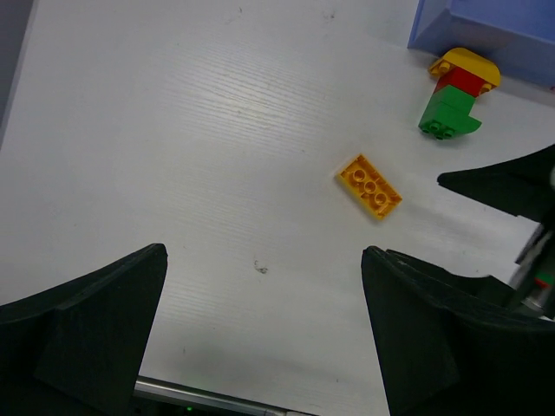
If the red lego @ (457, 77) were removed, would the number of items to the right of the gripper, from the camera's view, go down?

Yes

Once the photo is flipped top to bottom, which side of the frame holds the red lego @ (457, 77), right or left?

Right

